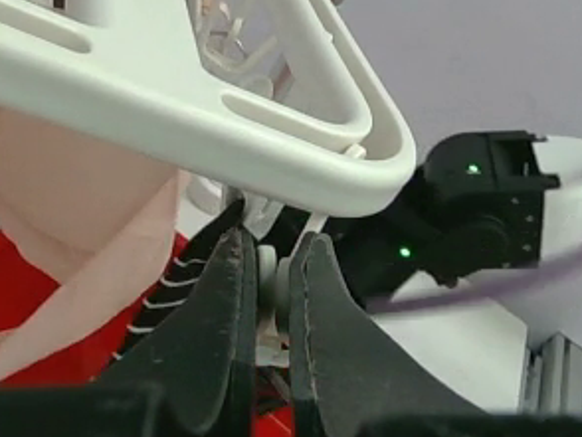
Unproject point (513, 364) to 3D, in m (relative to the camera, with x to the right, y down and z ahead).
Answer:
(0.244, 0.159, 0.869)

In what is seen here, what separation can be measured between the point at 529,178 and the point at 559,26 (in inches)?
16.68

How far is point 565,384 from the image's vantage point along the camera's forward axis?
0.888 m

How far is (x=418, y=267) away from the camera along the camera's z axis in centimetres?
45.5

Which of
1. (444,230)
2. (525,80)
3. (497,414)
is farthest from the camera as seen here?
(525,80)

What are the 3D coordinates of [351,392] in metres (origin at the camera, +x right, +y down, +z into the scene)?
(0.006, 0.017, 0.078)

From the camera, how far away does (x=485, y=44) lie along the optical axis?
2.685 feet

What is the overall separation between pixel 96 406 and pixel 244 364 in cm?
5.5

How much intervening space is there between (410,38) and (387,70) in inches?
1.82

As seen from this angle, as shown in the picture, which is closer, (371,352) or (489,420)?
(489,420)

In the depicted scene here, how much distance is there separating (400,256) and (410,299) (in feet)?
0.230

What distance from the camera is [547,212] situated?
43.1cm

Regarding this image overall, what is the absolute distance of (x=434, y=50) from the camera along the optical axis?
33.02 inches

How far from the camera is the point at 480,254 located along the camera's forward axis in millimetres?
441

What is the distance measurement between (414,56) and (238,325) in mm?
789

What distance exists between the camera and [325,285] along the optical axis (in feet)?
0.378

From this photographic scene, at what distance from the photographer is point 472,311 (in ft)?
2.948

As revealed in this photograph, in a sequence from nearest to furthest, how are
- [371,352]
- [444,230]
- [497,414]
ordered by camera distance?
[497,414]
[371,352]
[444,230]

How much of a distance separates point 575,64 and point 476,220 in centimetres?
44.6

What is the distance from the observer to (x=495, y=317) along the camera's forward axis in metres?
0.917

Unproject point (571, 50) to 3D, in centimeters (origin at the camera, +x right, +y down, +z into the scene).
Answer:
(28.9, -17.4, 79.2)

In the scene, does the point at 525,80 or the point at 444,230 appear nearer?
the point at 444,230

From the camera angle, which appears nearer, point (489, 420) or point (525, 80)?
point (489, 420)
